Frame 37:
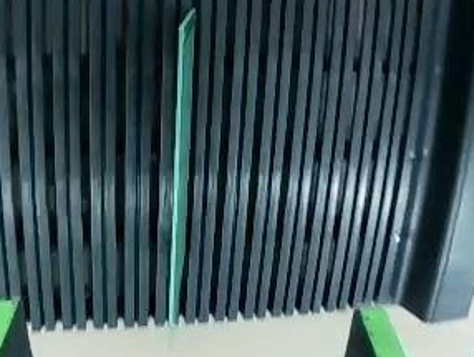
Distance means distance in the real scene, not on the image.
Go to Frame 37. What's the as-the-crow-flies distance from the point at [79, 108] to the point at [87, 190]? Approximately 40 millimeters
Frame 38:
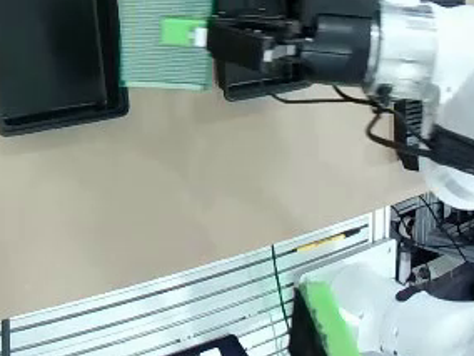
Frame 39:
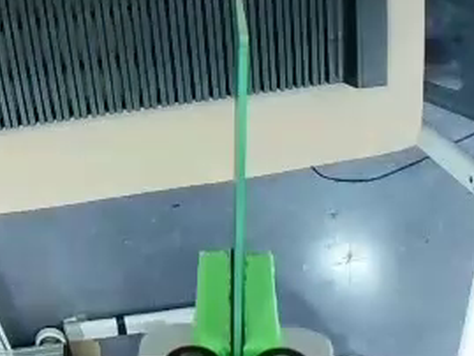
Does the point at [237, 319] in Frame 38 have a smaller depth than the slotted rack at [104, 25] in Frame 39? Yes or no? No
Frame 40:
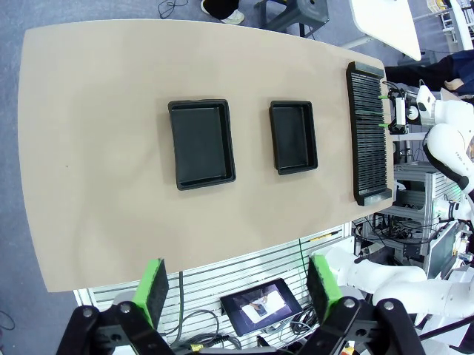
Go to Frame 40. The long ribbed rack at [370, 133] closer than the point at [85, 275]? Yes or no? No
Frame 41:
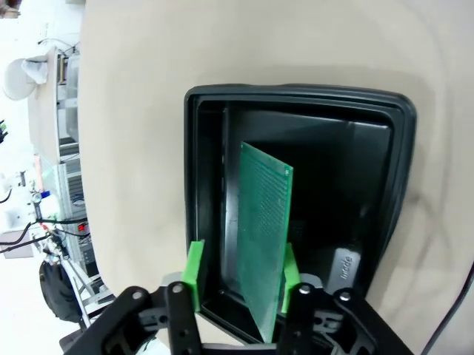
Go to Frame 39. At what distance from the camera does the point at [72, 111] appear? Approximately 547 millimeters
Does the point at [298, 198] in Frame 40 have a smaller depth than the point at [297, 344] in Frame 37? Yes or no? No
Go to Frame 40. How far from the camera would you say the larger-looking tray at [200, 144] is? Approximately 601 millimeters
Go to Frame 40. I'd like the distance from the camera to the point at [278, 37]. Approximately 672 millimeters
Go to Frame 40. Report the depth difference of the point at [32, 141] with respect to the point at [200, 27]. Approximately -141 millimeters
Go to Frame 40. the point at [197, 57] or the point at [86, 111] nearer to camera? The point at [86, 111]
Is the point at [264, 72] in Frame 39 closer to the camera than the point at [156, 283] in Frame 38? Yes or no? Yes
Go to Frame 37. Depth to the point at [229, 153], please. Approximately 275 millimeters
